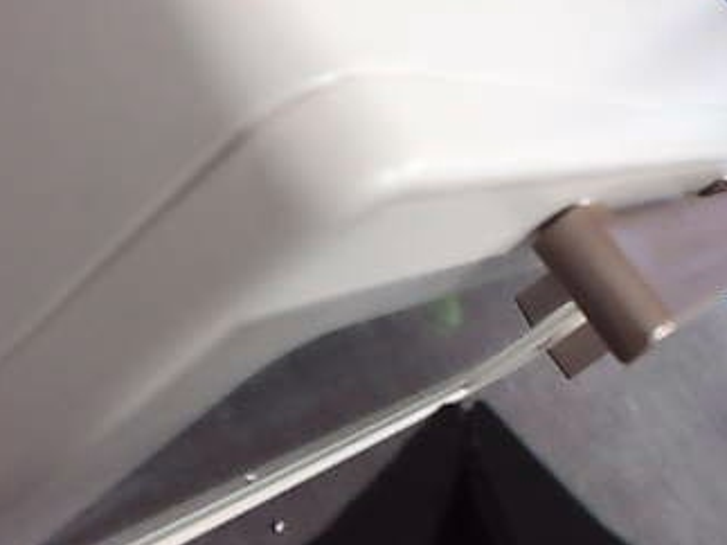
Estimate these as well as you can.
The camera sees the surface at (25, 280) at a depth of 11.9 cm.
Measured from the camera, the surface at (392, 314) is 16.5 cm away.
A string stretched from the surface at (392, 314) to the surface at (109, 460) would measure 4.9 cm.
